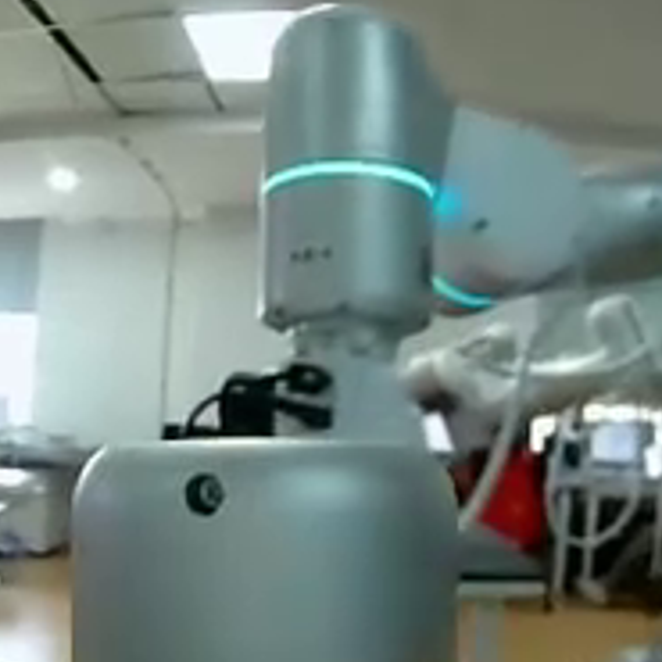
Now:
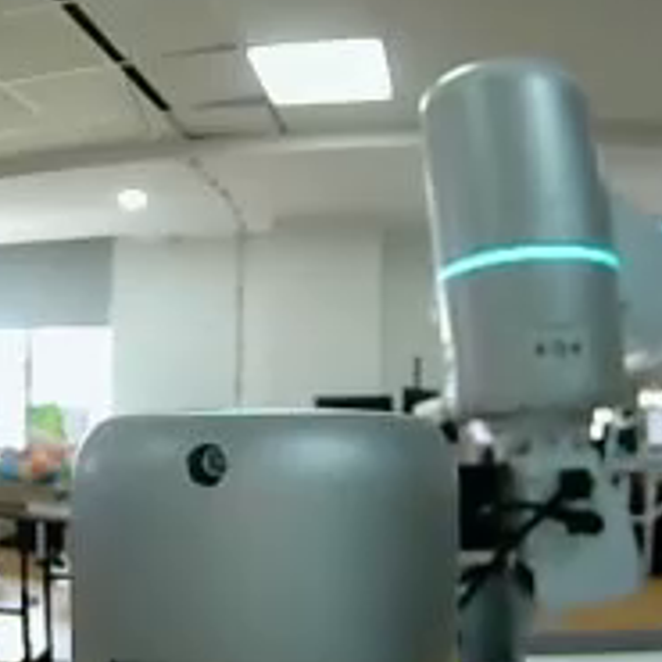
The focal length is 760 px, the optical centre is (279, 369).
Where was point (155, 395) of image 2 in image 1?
[80, 388]
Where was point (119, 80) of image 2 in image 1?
[48, 46]
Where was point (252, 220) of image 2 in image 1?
[185, 206]
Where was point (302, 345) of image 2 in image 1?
[230, 341]
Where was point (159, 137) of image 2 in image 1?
[89, 112]
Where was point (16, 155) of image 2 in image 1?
out of view
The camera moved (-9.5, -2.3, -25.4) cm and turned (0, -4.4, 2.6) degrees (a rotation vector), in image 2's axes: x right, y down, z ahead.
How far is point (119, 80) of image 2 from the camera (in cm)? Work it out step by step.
Match in image 1: (48, 46)
Lens distortion: too large to triangulate
Depth by eye ≈ 342.7 cm
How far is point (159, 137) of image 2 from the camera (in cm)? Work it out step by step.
Match in image 1: (89, 112)
Lens distortion: too large to triangulate
Depth by eye ≈ 413.2 cm
